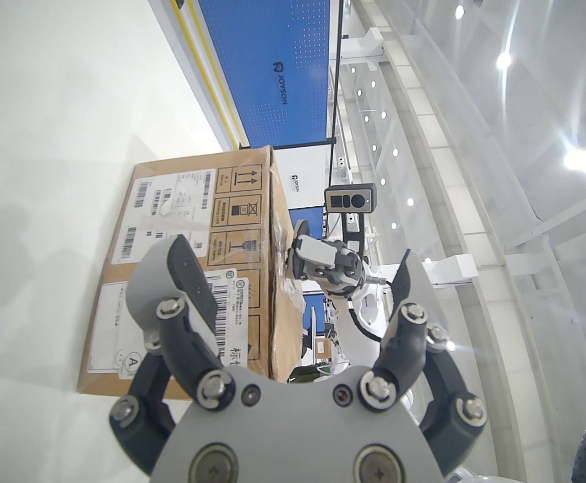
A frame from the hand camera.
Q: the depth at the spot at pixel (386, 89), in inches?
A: approx. 245.3 in
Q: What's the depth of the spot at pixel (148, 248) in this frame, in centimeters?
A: approx. 19.4 cm
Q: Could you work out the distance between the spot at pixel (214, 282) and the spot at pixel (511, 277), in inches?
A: approx. 231.4 in
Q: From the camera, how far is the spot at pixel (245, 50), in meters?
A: approx. 1.731 m
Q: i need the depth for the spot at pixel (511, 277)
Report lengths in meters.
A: approx. 4.126 m
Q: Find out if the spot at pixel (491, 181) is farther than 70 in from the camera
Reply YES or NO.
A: YES
